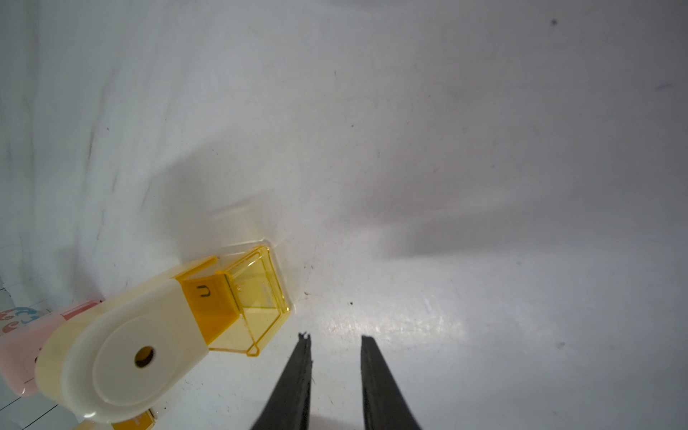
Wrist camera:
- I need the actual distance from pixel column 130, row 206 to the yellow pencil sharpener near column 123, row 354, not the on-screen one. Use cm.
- 13.3 centimeters
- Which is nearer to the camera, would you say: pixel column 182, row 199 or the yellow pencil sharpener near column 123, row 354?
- The yellow pencil sharpener near column 123, row 354
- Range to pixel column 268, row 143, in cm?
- 12.9 centimeters
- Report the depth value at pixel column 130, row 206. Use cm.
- 19.9 centimeters
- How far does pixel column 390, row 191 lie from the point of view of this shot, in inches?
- 4.3 inches
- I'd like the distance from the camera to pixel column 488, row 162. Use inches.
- 3.6 inches
